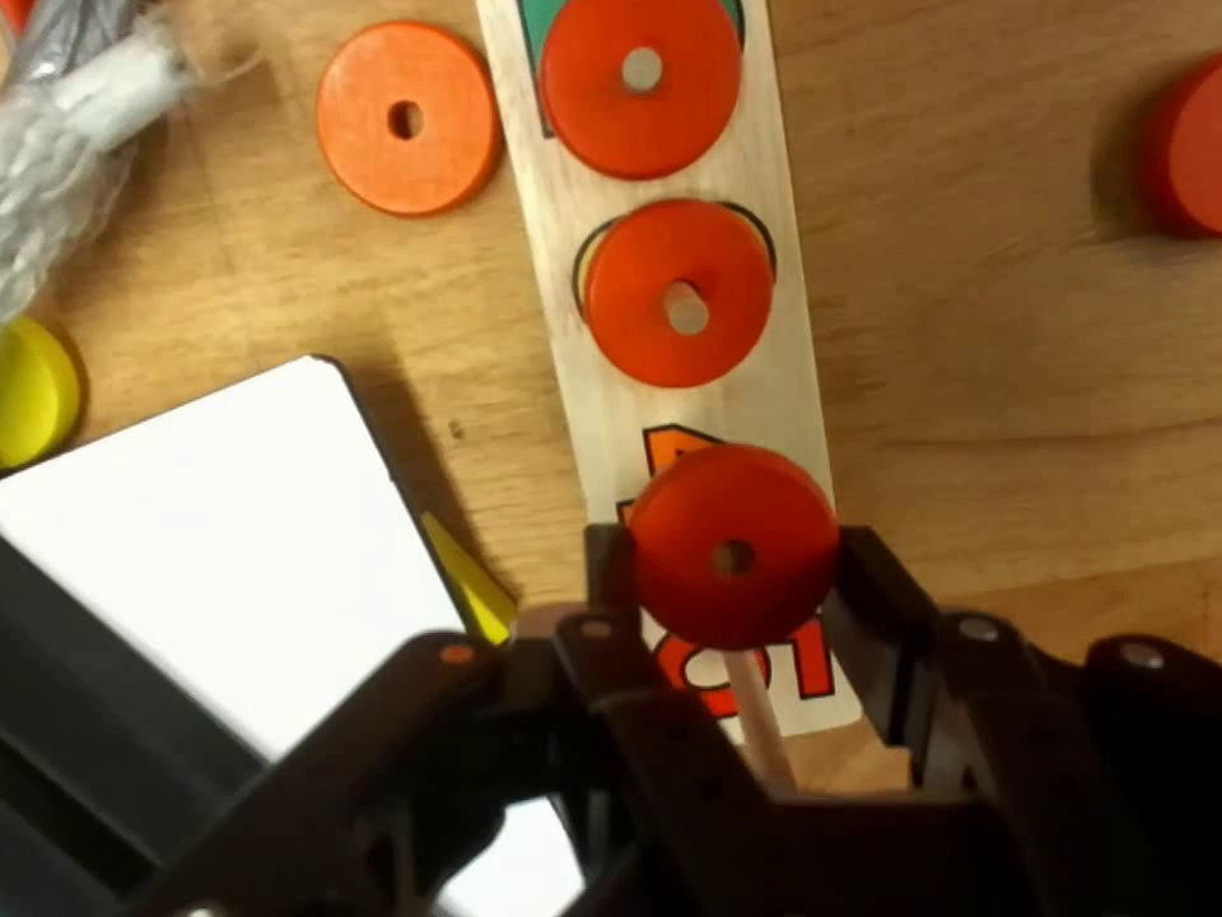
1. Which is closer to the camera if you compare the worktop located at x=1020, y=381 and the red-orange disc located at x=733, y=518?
the red-orange disc
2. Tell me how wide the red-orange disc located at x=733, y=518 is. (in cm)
3.4 cm
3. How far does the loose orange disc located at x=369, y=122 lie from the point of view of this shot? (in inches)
7.2 in
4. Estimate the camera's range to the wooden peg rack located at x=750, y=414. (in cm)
20.4 cm
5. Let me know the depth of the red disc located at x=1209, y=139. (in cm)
18.3 cm
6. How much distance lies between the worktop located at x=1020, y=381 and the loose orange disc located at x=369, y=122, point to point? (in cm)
14.9 cm
